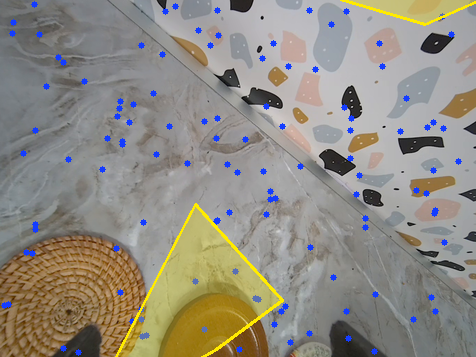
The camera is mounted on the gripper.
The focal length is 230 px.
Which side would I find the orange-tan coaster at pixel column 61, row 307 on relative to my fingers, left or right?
Left.
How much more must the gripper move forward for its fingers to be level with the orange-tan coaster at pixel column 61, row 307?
~2.4 inches.
